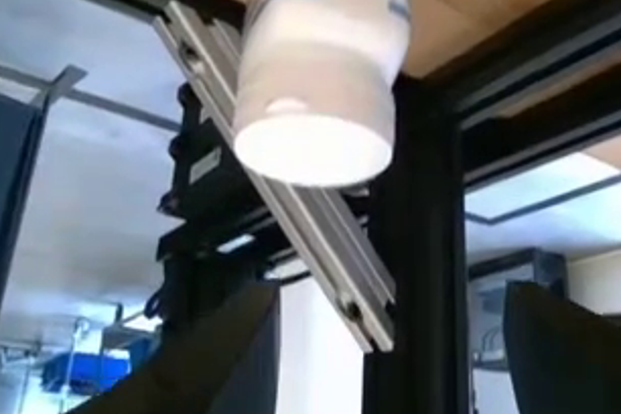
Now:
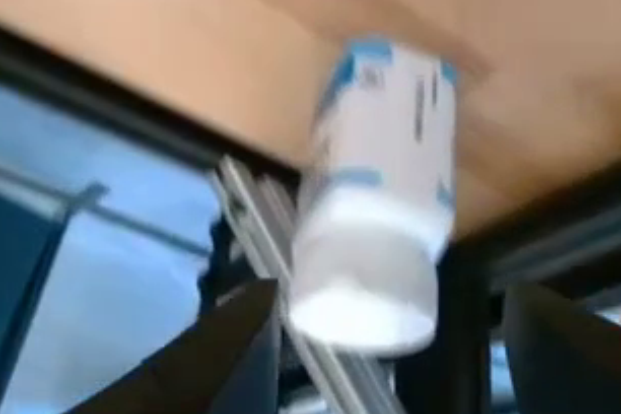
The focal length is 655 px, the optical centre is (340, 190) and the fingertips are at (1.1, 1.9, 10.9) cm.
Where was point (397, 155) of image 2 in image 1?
out of view
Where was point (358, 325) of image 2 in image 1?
[310, 155]
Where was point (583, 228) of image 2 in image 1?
[560, 51]
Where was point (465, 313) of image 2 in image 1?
[439, 159]
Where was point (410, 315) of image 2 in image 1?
[366, 140]
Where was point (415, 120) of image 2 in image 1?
out of view
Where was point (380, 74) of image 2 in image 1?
out of view
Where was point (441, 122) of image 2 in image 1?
out of view
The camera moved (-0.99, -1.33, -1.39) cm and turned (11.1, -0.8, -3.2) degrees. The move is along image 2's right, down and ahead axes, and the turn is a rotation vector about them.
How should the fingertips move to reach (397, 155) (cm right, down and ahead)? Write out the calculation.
Same point in image 1: out of view, so can't triangulate
Depth ~ 17.7 cm
Right of the camera = (x - centre x) * depth / focal length = (397 - 340) * 17.7 / 655 = 1.5 cm
Down from the camera = (y - centre y) * depth / focal length = (155 - 190) * 17.7 / 655 = -0.9 cm
Offset = (right, down, depth) - fingertips = (1.5, -0.9, 17.7) - (1.1, 1.9, 10.9) = (0.4, -2.8, 6.8) cm
Would closing now pinch that exact spot? no
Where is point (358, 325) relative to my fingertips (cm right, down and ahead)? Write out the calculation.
Same point in image 1: (310, 155)
Lens distortion: small
Without the rotation = (310, 155) rotated by (-11.1, 0.8, 3.2) degrees = (317, 281)
Disparity in y = 281 - 325 = -44 px
Pixels from centre = 281 - 190 = 91 px
Depth = (focal length * move down - pixels from centre * move ahead) / disparity = (655 * (-1.33) - 91 * (-1.39)) / (-44) = (-871.15 - (-126.49)) / (-44) = -744.66 / (-44) = 16.9 cm
Right of the camera = (x - centre x) * depth / focal length = (358 - 340) * 16.9 / 655 = 0.5 cm
Down from the camera = (y - centre y) * depth / focal length = (325 - 190) * 16.9 / 655 = 3.5 cm
Offset = (right, down, depth) - fingertips = (0.5, 3.5, 16.9) - (1.1, 1.9, 10.9) = (-0.6, 1.6, 6.0) cm
Would closing now pinch that exact spot? no
